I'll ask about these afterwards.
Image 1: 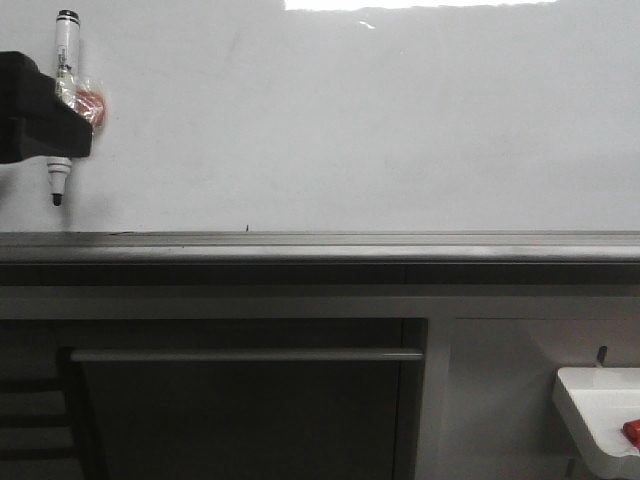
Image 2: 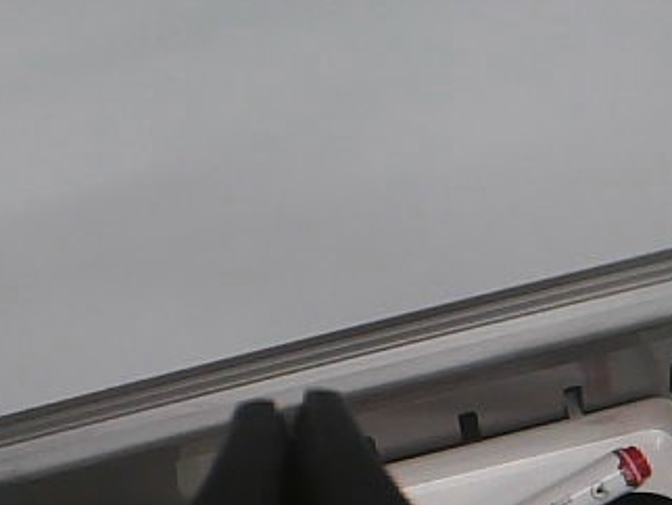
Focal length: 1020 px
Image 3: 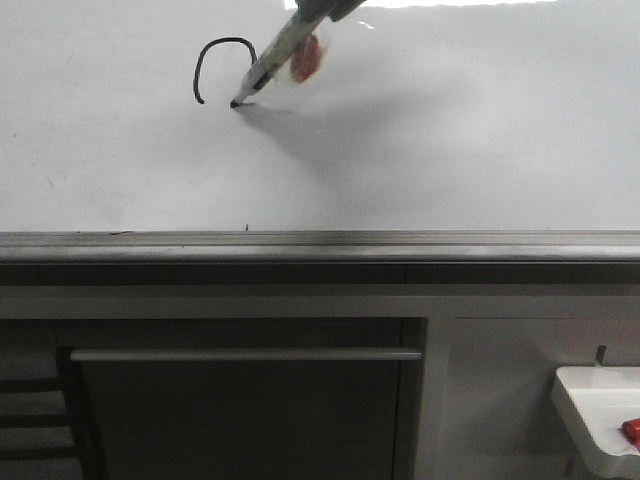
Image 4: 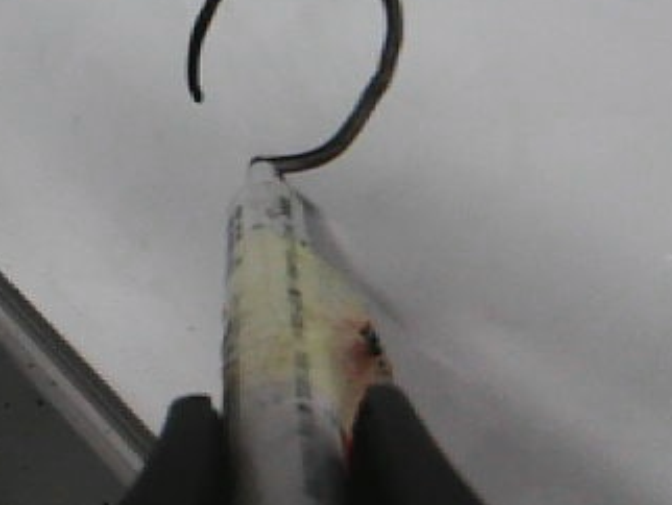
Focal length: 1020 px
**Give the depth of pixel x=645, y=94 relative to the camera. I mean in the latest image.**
Its depth is about 15.6 cm.

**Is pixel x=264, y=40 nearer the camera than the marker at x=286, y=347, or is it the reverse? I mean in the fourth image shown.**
It's the marker at x=286, y=347.

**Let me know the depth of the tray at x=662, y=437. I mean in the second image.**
That's 41.4 cm.

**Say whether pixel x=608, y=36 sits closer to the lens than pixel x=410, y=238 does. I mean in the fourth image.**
Yes

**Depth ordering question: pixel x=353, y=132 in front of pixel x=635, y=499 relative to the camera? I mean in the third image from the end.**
Yes

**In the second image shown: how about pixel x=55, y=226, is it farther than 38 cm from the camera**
No

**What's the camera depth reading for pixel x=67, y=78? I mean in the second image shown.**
Somewhere near 25.2 cm.

